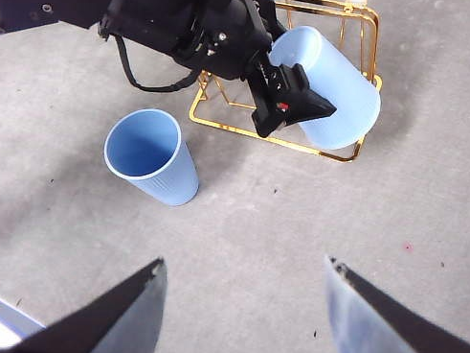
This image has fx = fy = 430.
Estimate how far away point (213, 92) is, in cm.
58.9
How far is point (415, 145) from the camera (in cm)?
50.5
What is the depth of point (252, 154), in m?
0.539
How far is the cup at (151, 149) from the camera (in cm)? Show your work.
True span ≈ 10.6 cm
Opposite edges: (113, 127), (196, 176)
Span in the image = √((196 - 113)² + (176 - 127)²) = 96 px
Distance = focal length × true span / span in the image = 430 × 10.6 / 96 = 47.5 cm
